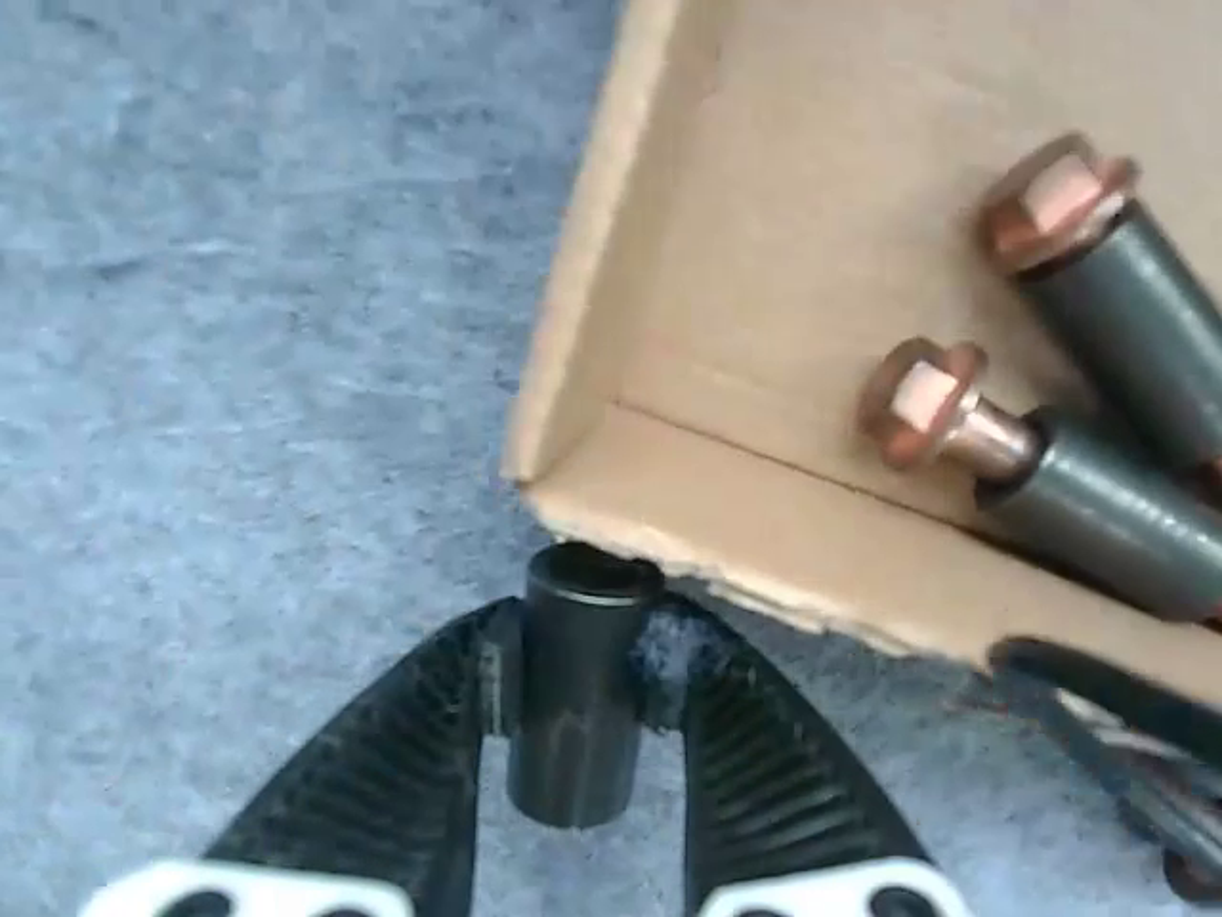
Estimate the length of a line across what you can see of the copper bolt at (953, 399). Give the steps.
Real size ≈ 1.6 cm
Endpoints: (947, 457), (960, 343)
Size in the image = sqrt((960 - 947)^2 + (457 - 343)^2) = 115 px
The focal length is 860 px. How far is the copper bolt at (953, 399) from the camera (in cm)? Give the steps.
Distance = focal length * real size / size in the image = 860 * 1.6 / 115 = 12.0 cm
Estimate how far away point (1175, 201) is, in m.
0.124
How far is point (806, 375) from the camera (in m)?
0.135
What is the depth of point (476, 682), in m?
0.105
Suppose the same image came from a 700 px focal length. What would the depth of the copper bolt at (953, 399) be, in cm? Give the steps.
Distance = focal length * real size / size in the image = 700 * 1.6 / 115 = 9.7 cm
